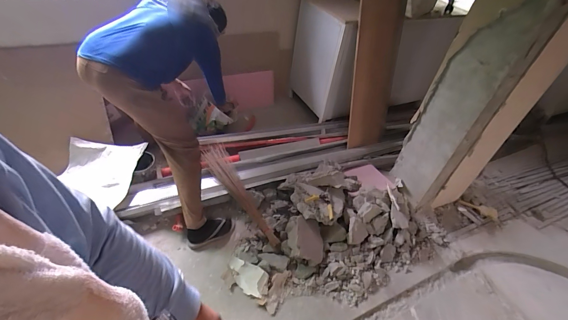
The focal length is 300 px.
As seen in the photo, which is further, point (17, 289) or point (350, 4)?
point (350, 4)

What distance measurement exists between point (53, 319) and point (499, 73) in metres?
1.574

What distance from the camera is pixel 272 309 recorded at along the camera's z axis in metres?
1.328

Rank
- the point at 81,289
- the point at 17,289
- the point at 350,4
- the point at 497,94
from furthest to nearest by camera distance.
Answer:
the point at 350,4 > the point at 497,94 > the point at 81,289 > the point at 17,289

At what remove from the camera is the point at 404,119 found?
2.426 meters

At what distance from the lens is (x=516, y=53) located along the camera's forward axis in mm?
1187

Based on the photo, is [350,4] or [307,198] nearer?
[307,198]

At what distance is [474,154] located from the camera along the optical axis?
1569 millimetres

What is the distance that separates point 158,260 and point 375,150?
1.923 metres

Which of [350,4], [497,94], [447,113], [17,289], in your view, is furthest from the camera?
[350,4]

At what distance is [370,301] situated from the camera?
140.3cm

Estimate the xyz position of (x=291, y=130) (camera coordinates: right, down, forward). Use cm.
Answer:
(5.6, -20.6, 207.2)

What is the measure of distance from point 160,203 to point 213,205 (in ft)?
0.875

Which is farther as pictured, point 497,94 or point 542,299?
point 542,299

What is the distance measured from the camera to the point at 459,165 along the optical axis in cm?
159.8

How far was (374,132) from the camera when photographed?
2290mm

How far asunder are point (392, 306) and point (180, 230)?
111.0 cm

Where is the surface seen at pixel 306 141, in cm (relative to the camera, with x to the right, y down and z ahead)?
(15.3, -12.4, 204.4)

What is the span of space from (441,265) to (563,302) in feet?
1.960

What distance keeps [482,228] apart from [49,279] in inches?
83.56

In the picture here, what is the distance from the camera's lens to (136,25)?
48.80 inches

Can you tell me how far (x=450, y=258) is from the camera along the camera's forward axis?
161.0 centimetres

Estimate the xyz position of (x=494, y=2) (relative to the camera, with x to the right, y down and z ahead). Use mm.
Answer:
(905, -676, 1267)
